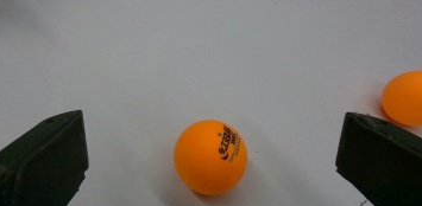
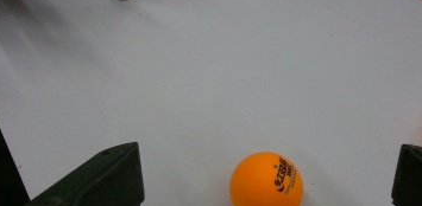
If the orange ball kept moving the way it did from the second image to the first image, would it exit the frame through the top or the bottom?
the top

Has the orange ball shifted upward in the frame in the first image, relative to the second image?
yes

